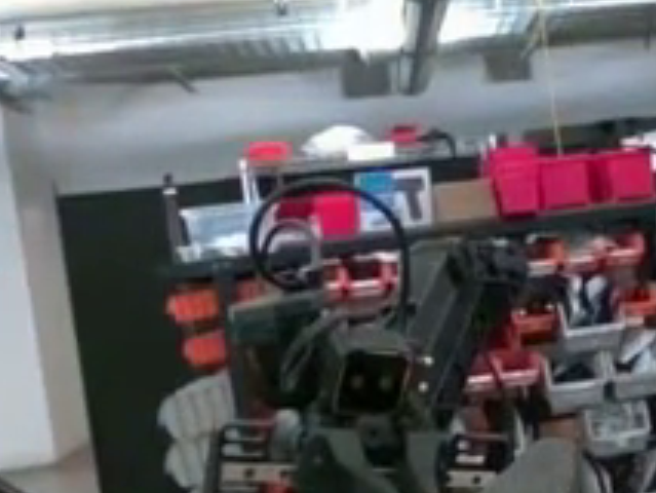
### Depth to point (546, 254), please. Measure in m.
Roughly 2.31 meters from the viewpoint.

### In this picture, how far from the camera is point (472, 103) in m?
Around 5.24 meters.

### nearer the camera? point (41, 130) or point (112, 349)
Point (112, 349) is closer.

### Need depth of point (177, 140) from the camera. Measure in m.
That's 5.50 meters.

